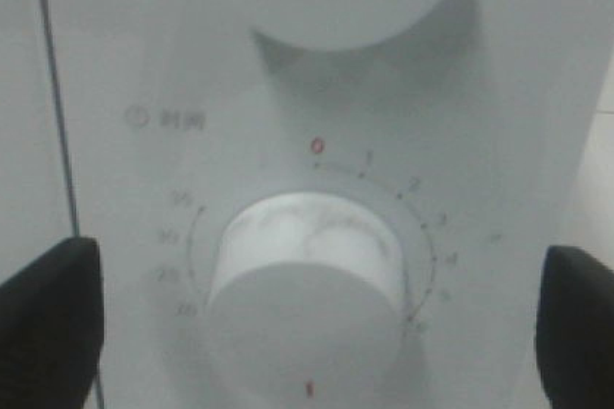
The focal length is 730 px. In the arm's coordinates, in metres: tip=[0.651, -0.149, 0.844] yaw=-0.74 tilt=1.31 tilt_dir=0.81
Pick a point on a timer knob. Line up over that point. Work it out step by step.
Timer knob: at (305, 285)
Going straight down, the gripper lands at: (327, 307)
Error right in the picture ≈ -0.003 m
Error up in the picture ≈ 0.002 m
Picture right, in the arm's axes = (cos(yaw), sin(yaw)) = (cos(-0.74), sin(-0.74)) = (0.738, -0.674)
Picture up, in the arm's axes = (-sin(yaw), cos(yaw)) = (0.674, 0.738)
Move = error right × picture right + error up × picture up = -0.003 × (0.738, -0.674) + 0.002 × (0.674, 0.738) = (-0.001, 0.003) m
New position = tip + move = (0.651, -0.149) + (-0.001, 0.003) = (0.650, -0.146) m
Length of the move = √((-0.001)² + 0.003²) = 0.003 m
Already lined up (within 0.02 m)? 0.003 < 0.02, so yes
